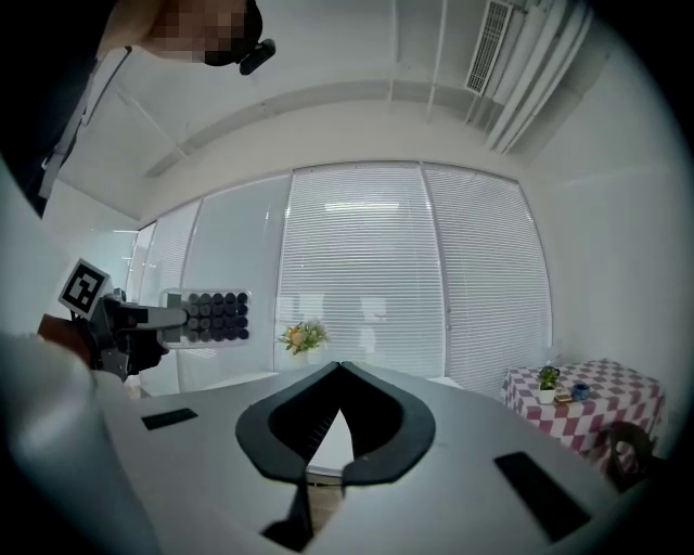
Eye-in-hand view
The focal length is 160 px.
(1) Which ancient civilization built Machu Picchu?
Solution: Machu Picchu was built by the Inca in the 15th century.
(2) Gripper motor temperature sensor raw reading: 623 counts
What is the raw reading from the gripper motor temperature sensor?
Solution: 623 counts
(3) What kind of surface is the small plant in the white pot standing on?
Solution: A table with a checkered cloth
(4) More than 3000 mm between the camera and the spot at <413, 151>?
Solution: No.
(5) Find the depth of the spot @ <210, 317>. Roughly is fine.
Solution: The spot @ <210, 317> appears at a camera distance of 197 mm.
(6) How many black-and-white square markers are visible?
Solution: One
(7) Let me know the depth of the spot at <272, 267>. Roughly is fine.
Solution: From the lens, the spot at <272, 267> is about 1055 mm away.
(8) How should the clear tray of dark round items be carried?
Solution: Keep it level and grip gently
